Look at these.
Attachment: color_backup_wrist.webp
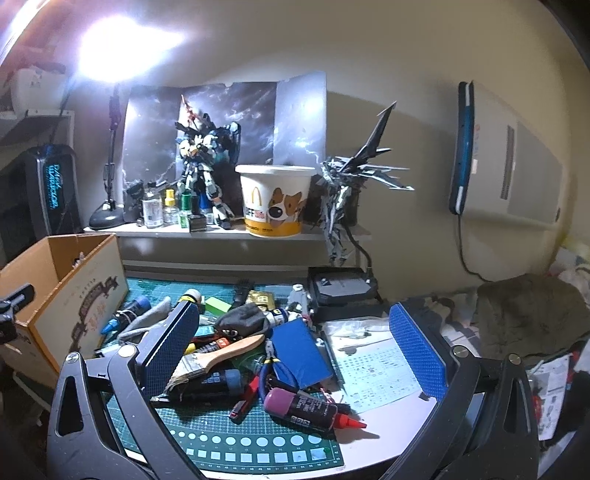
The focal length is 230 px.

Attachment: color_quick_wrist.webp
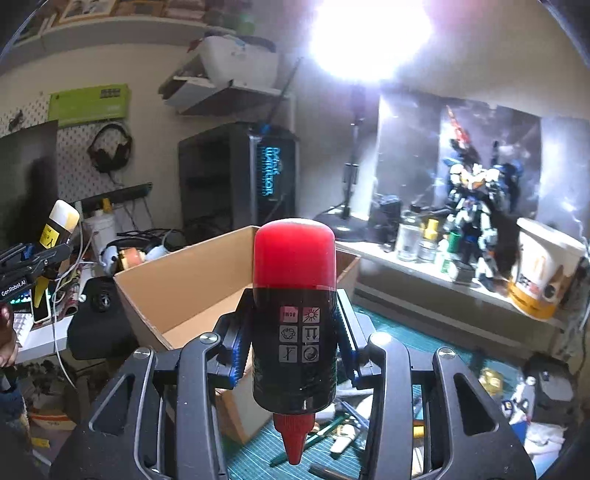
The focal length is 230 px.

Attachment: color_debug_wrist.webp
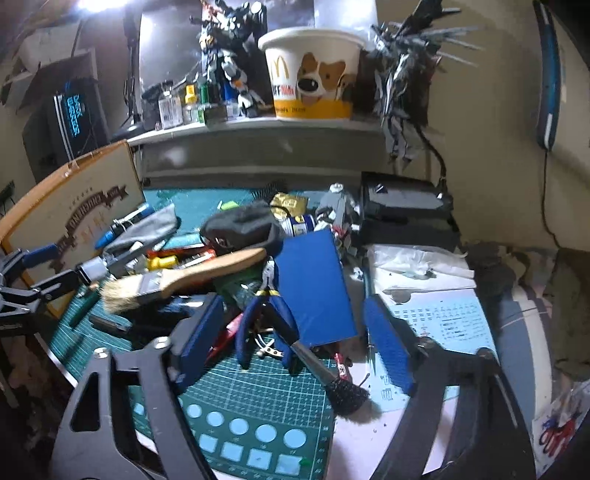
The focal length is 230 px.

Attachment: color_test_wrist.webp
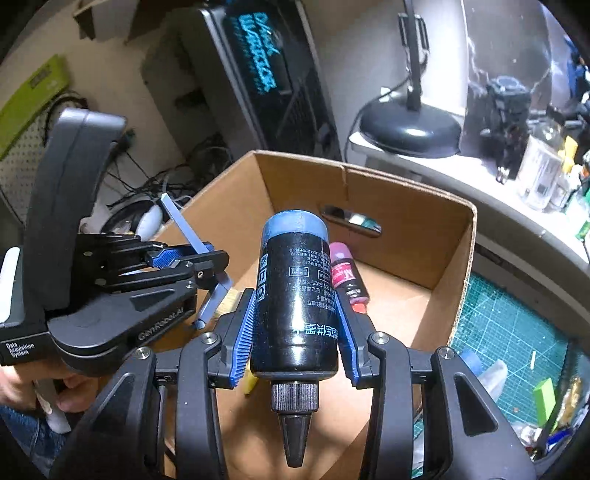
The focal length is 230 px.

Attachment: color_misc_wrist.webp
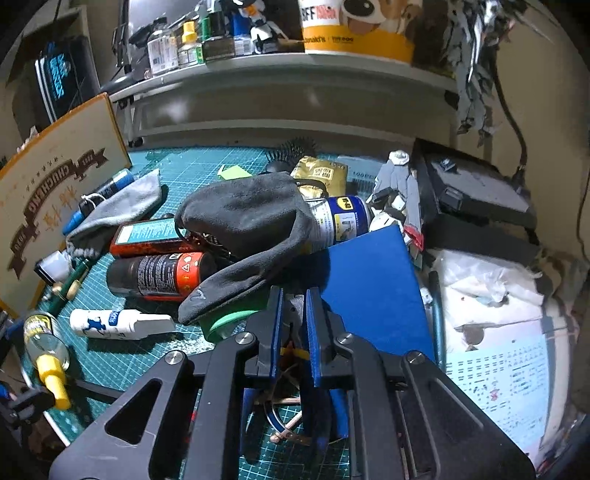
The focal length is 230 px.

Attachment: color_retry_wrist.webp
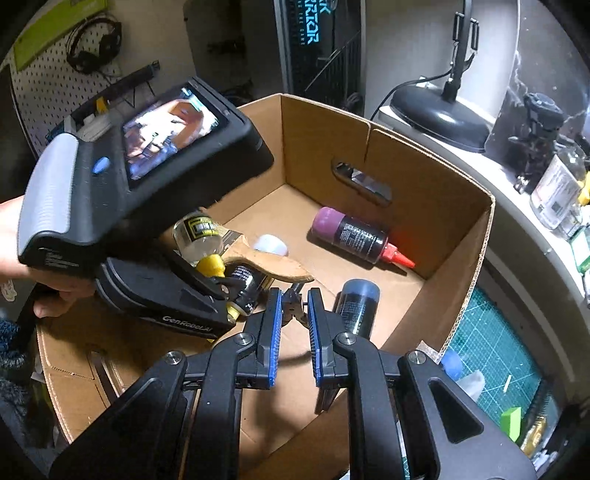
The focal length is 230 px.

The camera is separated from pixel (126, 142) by 3 inches.
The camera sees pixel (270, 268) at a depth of 8 inches.
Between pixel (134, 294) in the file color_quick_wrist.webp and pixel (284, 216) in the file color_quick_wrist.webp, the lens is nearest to pixel (134, 294) in the file color_quick_wrist.webp.
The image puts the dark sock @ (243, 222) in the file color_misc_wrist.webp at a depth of 5 inches.
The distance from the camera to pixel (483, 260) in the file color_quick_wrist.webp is 13 inches.
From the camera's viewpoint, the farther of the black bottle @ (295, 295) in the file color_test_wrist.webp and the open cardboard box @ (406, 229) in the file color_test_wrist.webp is the open cardboard box.
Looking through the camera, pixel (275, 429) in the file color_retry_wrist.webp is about 6 inches away.
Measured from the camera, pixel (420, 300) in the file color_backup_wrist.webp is 31 inches away.
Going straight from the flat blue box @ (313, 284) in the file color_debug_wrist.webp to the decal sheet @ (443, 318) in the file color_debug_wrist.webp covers 6 inches.
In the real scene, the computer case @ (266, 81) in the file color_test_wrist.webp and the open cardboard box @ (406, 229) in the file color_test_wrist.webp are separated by 10 inches, point to point.
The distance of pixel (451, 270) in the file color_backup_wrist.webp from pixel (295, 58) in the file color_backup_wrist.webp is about 39 inches.
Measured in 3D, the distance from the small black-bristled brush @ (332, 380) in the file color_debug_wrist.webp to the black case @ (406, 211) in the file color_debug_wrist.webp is 9 inches.
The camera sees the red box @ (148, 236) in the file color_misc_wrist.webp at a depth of 6 inches.
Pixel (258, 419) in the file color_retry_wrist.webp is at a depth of 7 inches.
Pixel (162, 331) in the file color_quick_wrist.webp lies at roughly 14 inches from the camera.
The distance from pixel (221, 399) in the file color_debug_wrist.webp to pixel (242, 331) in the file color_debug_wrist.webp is 3 inches.
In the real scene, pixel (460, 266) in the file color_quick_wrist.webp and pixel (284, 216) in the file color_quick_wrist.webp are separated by 18 inches, point to point.
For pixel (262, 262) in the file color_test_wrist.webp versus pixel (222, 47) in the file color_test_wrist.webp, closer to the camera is pixel (262, 262) in the file color_test_wrist.webp.
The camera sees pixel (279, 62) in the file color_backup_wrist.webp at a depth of 20 inches.
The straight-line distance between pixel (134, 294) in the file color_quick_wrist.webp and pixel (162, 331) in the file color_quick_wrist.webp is 4 inches.
